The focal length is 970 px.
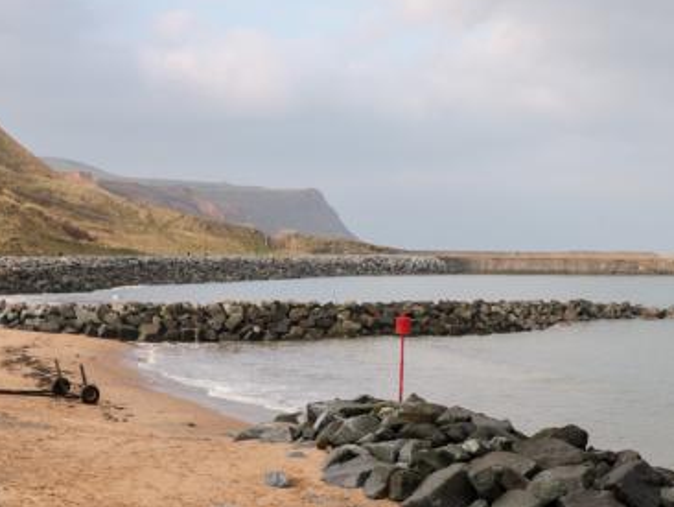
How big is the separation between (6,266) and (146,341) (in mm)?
30399

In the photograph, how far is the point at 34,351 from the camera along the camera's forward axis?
32.0 metres

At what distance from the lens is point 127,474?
47.8 ft

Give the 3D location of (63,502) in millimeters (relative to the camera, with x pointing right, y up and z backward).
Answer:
(-3428, -3148, -12486)

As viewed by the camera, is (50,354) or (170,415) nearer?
(170,415)

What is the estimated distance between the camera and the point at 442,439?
57.0 feet

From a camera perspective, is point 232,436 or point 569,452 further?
point 232,436

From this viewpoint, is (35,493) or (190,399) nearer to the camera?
(35,493)

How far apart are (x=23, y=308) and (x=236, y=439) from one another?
26.4 meters

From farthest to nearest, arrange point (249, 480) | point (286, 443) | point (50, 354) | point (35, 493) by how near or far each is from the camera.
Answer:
1. point (50, 354)
2. point (286, 443)
3. point (249, 480)
4. point (35, 493)

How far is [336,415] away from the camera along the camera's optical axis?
18.9 m

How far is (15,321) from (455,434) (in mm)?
28157

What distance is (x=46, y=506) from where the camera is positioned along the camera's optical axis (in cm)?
1216

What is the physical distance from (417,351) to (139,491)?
91.4ft

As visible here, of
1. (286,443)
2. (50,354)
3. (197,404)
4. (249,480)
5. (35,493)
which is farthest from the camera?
(50,354)

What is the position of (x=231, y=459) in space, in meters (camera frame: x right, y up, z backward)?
(-1.77, -3.50, -16.49)

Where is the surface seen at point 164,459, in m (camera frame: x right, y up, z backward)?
(-2.75, -3.33, -15.81)

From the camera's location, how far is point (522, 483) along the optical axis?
14350 mm

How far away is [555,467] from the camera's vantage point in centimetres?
1551

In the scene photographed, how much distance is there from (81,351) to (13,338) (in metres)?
3.07

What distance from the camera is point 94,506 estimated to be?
12574 millimetres

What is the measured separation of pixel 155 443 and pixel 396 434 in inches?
170

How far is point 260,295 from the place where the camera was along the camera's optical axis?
250ft
